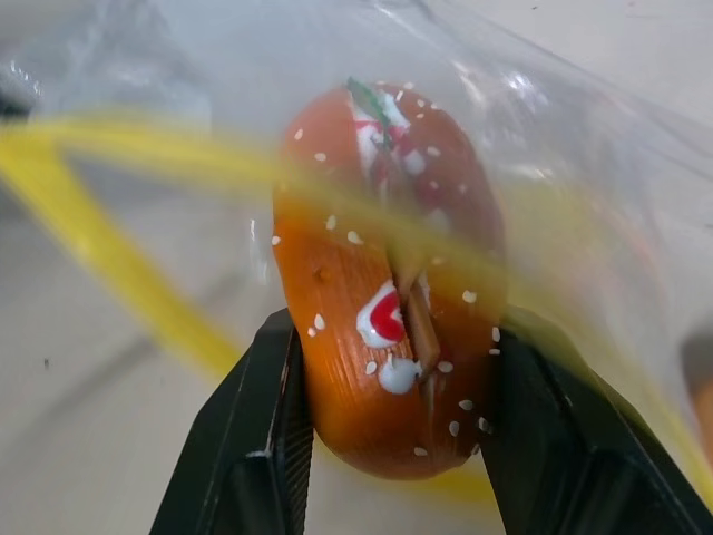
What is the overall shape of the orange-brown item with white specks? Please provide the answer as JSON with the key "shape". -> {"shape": "elongated oval"}
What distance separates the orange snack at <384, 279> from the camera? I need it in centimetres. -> 6.7 centimeters.
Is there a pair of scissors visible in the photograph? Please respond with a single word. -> No
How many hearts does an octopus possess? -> Three hearts
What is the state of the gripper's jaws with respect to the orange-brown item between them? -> Closed around the item
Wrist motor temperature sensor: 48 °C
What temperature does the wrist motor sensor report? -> 48 °C
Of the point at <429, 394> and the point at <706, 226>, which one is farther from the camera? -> The point at <706, 226>.
